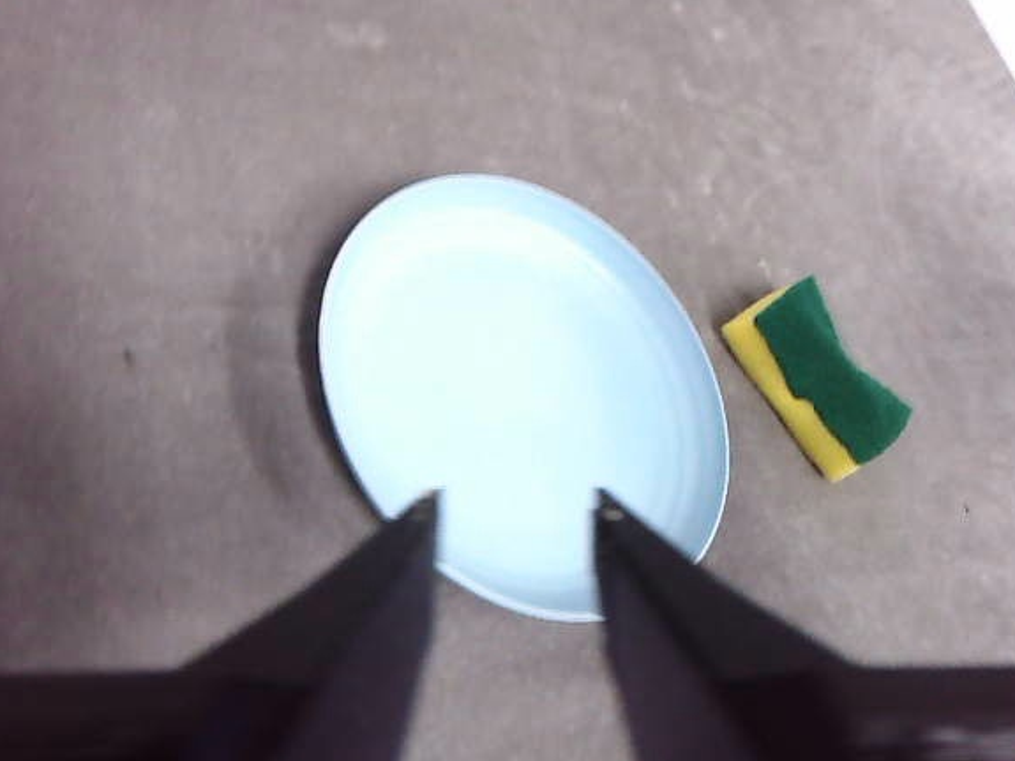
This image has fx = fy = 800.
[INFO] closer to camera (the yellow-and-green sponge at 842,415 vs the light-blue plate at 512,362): the light-blue plate
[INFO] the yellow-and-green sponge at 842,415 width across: 48mm
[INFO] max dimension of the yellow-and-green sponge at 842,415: 103mm
